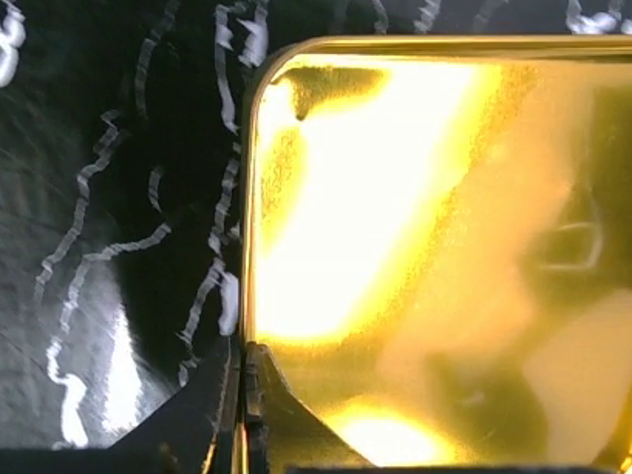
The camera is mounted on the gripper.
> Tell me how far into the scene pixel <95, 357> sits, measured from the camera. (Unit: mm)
223
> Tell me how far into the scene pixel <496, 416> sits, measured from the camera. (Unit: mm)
198
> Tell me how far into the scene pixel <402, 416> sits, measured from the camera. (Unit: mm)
182
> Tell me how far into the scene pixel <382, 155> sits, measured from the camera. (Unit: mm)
148
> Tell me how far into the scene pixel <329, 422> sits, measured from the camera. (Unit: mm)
172
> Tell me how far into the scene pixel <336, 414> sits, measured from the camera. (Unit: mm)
172
